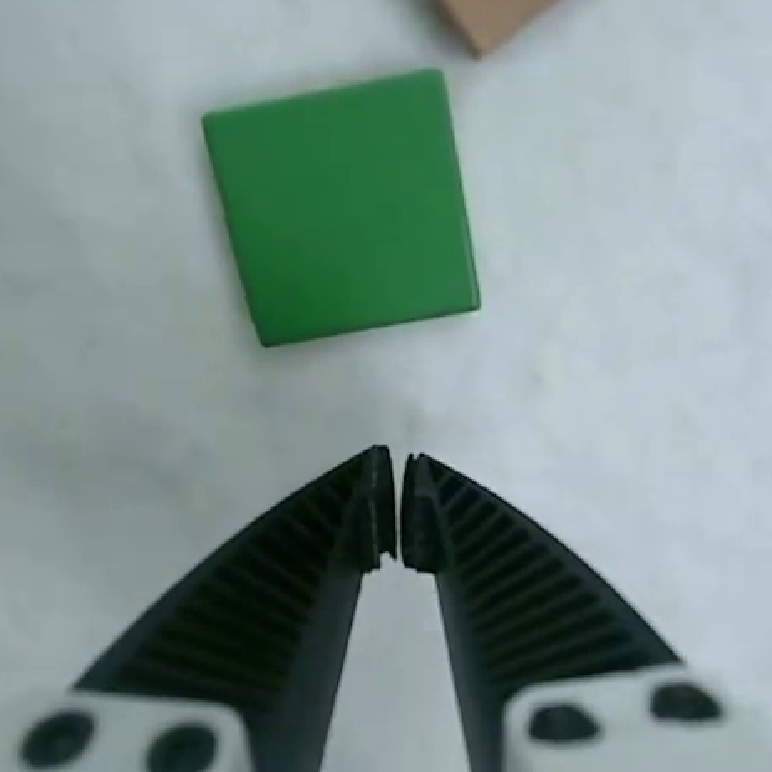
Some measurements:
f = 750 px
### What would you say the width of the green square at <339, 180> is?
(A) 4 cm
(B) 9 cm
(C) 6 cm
(A)

